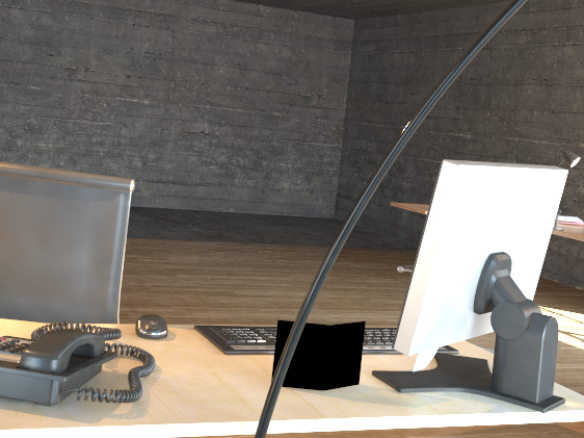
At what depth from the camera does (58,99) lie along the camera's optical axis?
410 inches

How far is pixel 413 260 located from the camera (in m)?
8.41

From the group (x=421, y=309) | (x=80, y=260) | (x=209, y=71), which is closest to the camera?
(x=421, y=309)

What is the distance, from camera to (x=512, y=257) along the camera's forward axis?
1.69 meters

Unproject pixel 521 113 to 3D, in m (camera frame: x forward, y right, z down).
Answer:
(8.57, 2.15, -0.98)

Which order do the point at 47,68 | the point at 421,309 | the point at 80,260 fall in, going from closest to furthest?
the point at 421,309 → the point at 80,260 → the point at 47,68

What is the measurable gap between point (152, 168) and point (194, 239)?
96.6 inches

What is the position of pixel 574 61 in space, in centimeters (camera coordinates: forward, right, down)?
(792, 246, -136)

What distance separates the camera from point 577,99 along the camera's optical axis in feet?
25.9

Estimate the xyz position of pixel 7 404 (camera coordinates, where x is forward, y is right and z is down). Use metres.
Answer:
(1.29, -0.39, 0.25)

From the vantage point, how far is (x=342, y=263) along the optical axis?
7.77 metres

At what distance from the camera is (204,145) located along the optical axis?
11.2 m

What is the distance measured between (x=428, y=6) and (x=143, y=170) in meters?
3.85

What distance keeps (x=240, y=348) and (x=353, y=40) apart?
10.4 meters

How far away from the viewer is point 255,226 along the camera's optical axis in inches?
406

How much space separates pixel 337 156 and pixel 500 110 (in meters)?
3.39

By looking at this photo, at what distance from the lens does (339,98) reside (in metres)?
11.8

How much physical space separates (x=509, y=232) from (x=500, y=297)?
0.12 meters

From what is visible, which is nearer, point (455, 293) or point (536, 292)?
point (455, 293)

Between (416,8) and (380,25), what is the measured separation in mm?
1105

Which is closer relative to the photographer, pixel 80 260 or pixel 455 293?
pixel 455 293

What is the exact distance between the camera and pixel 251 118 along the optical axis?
11373mm

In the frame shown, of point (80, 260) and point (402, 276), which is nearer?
point (80, 260)
